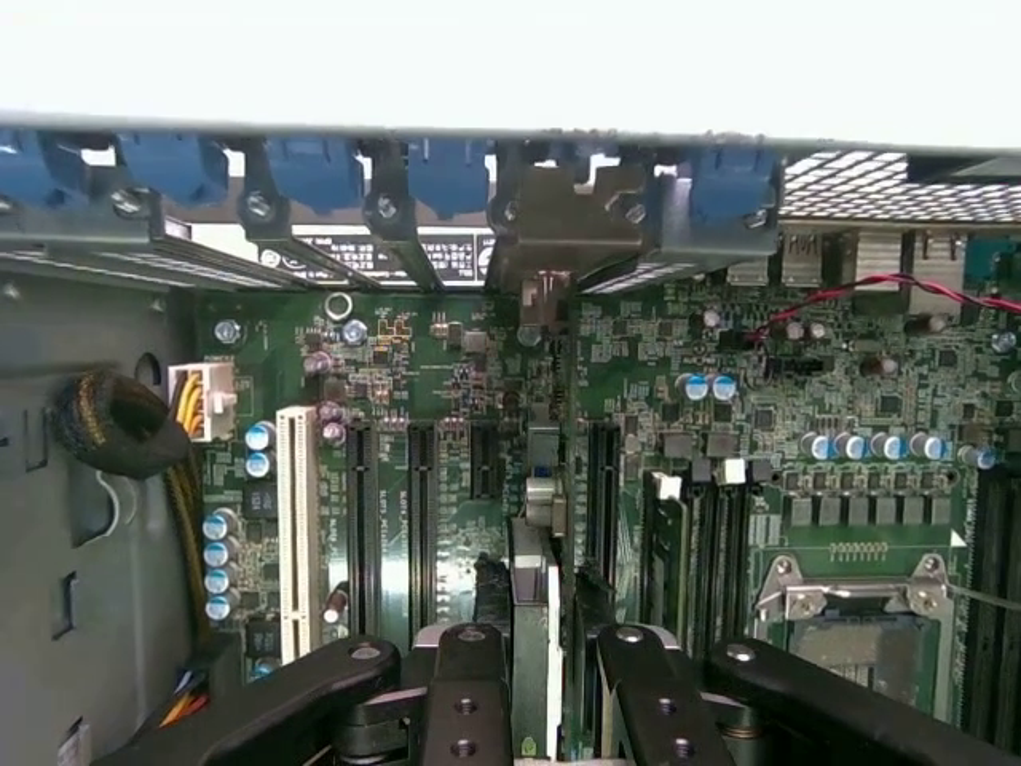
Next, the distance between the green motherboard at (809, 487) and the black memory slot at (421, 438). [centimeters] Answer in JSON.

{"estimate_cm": 13.8}

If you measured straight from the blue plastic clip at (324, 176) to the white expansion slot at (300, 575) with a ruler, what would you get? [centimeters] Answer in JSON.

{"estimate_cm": 15.2}

